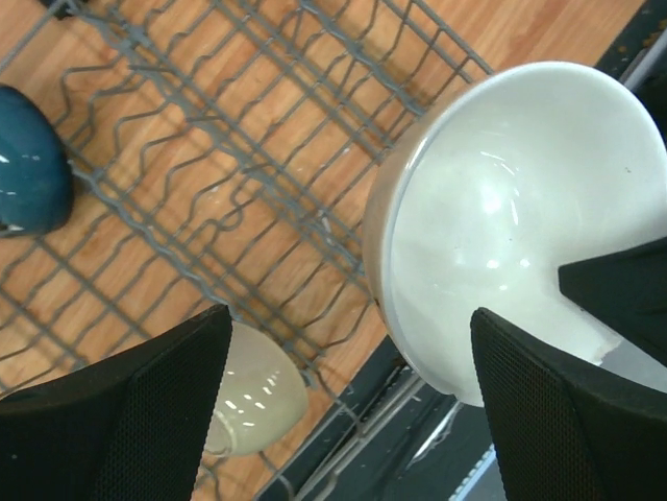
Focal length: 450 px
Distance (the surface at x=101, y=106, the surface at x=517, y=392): 434 mm.
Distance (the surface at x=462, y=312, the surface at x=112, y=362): 142 mm.
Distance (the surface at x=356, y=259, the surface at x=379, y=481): 219 mm.
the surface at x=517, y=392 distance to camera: 99 mm.
